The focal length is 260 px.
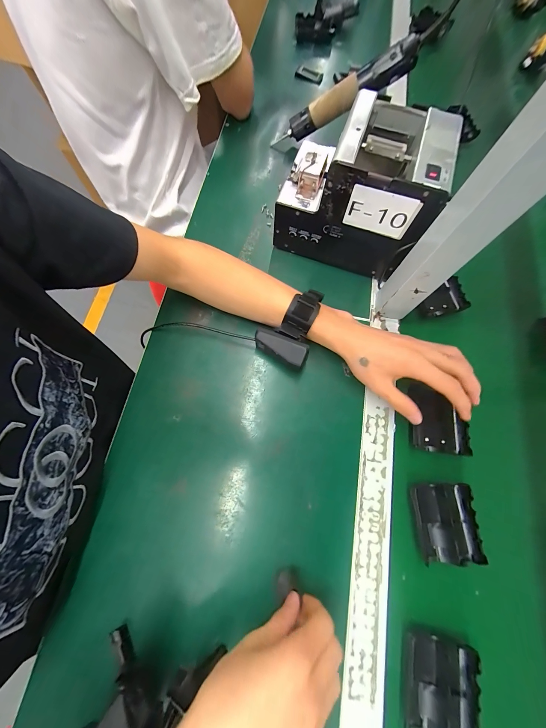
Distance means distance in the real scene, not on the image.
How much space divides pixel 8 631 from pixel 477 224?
1.593 ft

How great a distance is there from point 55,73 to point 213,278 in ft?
1.24

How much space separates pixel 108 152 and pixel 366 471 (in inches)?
24.76

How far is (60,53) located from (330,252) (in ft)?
1.43

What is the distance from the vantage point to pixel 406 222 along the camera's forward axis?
297 mm

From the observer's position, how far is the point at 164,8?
31.1 cm

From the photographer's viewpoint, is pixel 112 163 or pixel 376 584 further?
pixel 112 163

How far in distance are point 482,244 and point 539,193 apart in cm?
5.0

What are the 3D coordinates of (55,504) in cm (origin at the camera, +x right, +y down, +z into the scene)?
(-18.2, 11.7, 21.8)

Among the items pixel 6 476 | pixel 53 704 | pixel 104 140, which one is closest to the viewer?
pixel 6 476

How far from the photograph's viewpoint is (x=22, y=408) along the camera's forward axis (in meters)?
0.19

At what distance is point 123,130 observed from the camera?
0.41 metres

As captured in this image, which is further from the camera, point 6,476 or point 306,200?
point 306,200

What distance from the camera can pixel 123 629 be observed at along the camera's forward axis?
258mm

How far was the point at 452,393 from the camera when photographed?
280mm

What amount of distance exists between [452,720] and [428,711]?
0.061 ft

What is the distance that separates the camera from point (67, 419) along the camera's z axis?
23.3cm

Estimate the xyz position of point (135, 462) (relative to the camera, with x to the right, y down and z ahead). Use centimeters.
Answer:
(-16.4, 11.8, 31.2)

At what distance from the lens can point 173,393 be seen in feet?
1.11

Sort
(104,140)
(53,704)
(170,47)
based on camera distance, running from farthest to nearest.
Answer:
1. (104,140)
2. (170,47)
3. (53,704)

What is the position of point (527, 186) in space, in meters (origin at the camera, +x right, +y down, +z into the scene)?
(0.179, -0.125, 0.184)

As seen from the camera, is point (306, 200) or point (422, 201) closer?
point (422, 201)

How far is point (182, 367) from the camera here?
351 mm
